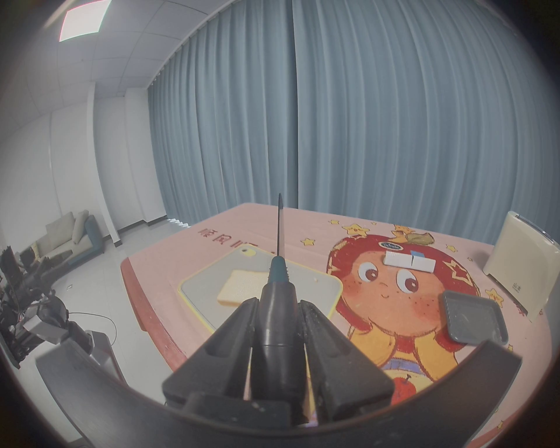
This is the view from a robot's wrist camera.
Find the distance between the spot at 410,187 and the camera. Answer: 72.6 centimetres
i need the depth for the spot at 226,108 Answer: 115.7 centimetres
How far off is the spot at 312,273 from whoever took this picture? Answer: 27.5 centimetres
